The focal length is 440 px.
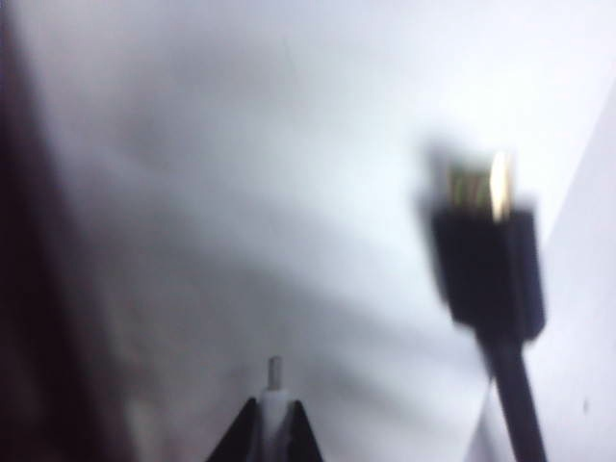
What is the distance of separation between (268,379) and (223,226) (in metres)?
0.043

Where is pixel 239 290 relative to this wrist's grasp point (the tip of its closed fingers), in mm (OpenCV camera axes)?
(-12, -22, 24)

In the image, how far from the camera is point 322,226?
0.115m

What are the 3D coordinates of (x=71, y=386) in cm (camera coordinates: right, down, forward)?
(-6.9, 4.4, 12.4)

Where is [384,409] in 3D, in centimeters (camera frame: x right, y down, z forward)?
(1.9, 4.8, 11.9)

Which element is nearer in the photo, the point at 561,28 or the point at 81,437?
the point at 561,28

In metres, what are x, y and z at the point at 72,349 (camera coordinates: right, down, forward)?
(-0.069, 0.033, 0.124)

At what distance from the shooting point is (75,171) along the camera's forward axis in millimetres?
118

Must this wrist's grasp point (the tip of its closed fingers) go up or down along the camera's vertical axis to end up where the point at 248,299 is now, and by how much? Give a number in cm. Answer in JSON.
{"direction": "up", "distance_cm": 2.0}

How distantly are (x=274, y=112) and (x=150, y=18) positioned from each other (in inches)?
1.54

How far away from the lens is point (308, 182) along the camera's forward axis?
0.372 feet

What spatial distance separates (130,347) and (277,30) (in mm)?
94

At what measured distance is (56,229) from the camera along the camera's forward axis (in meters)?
0.121

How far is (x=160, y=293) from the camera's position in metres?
0.121

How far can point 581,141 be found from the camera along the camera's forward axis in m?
0.107

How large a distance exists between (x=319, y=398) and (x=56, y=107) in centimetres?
10.5

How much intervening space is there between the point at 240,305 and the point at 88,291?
43mm

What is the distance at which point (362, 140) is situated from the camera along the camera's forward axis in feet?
0.364

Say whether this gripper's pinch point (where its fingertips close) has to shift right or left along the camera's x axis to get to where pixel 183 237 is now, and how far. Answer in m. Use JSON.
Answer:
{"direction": "left", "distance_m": 0.027}

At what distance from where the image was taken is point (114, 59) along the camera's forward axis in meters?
0.113

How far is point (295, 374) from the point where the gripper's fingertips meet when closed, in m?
0.025

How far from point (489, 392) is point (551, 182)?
5.7 centimetres

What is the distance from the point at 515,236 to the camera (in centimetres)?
9.0

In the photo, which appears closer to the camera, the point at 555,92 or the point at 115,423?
the point at 555,92
